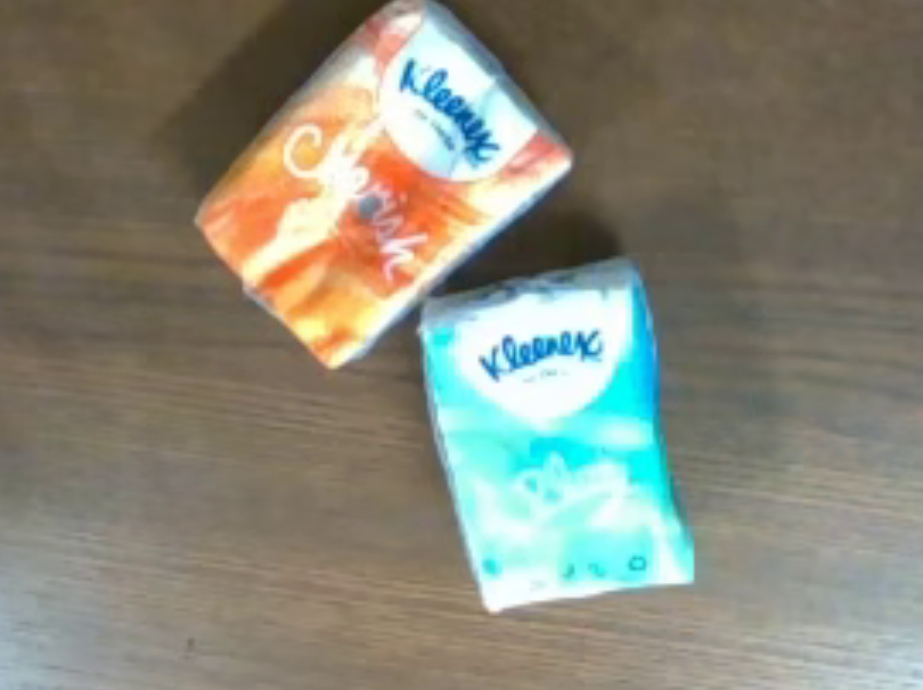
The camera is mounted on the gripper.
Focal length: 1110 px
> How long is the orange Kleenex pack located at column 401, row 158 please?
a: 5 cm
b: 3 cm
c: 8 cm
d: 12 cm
c
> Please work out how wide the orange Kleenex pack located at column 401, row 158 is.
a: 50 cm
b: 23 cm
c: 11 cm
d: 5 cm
d
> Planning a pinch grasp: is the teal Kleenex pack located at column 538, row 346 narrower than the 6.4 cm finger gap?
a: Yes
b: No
a
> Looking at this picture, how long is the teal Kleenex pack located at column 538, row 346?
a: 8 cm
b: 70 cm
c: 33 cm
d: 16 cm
a
